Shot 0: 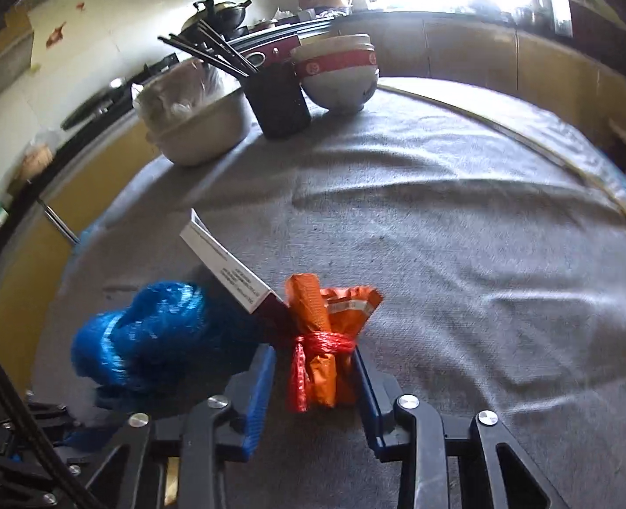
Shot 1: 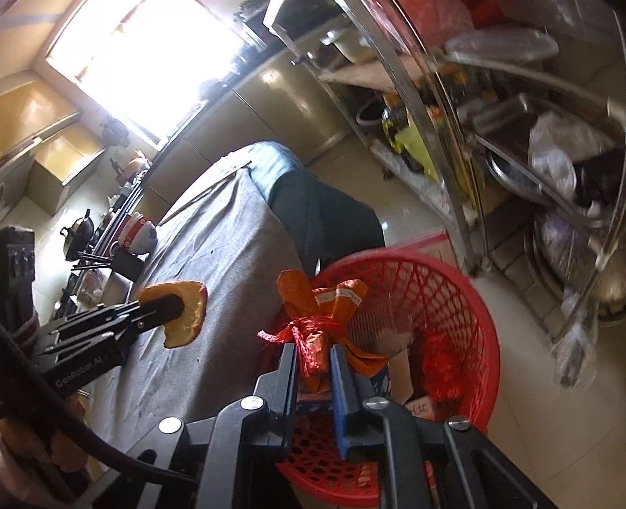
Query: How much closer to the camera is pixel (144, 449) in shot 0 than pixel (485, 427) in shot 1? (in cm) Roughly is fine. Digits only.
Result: 8
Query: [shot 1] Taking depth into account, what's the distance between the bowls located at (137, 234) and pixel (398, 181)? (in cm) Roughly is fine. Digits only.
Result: 106
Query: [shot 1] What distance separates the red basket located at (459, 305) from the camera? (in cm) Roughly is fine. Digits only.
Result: 21
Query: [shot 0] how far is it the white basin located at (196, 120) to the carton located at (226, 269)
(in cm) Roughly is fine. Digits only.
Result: 27
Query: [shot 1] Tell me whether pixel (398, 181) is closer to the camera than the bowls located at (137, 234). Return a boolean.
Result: False
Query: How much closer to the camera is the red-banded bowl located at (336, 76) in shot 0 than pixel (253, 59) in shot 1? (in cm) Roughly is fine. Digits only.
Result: 120
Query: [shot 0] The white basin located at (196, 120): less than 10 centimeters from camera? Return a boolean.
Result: False
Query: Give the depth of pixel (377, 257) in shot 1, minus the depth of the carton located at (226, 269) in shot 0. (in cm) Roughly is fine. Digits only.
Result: 13
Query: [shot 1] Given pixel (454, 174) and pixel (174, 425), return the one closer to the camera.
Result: pixel (174, 425)
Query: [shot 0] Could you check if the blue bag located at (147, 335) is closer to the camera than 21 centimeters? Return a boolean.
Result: True
